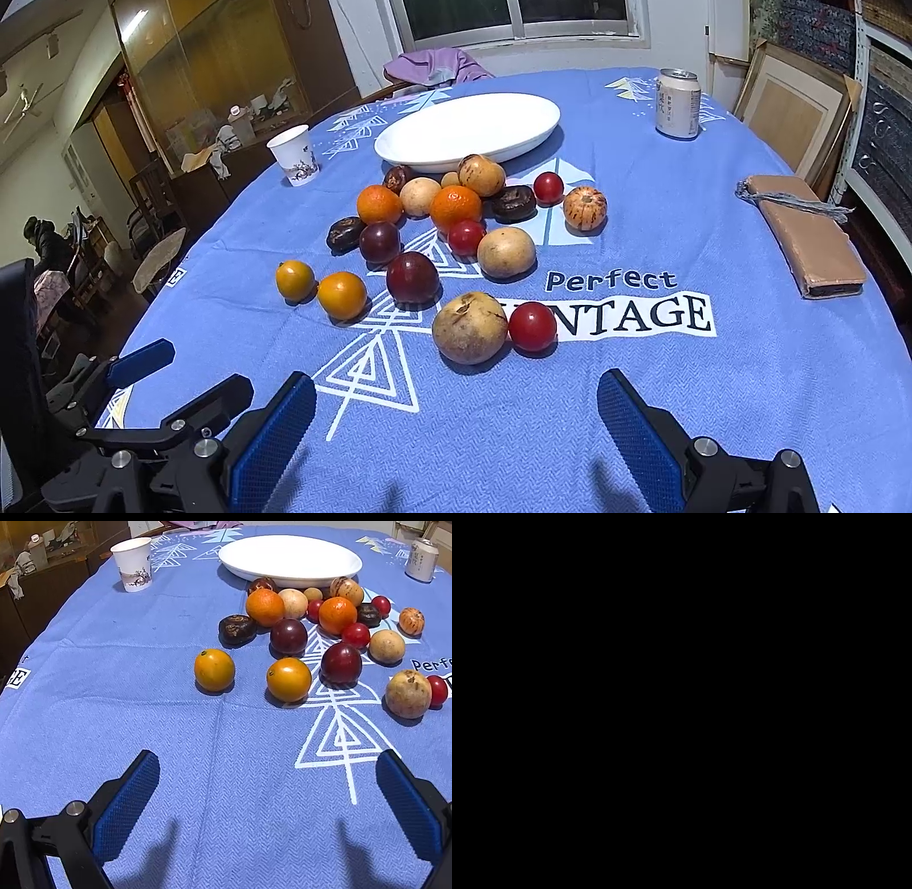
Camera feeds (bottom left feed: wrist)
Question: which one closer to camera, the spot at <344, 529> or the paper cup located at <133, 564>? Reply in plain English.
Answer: The closer one is the paper cup located at <133, 564>.

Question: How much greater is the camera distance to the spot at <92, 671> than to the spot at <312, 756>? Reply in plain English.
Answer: About 3.5 inches.

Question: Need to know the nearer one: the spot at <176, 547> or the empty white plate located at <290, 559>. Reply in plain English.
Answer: The empty white plate located at <290, 559>.

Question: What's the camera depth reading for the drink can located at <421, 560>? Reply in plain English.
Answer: It's 14.3 inches away.

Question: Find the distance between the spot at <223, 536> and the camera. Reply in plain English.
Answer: It's about 23.3 inches away.

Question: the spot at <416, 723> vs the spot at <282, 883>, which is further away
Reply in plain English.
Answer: The spot at <416, 723> is further.

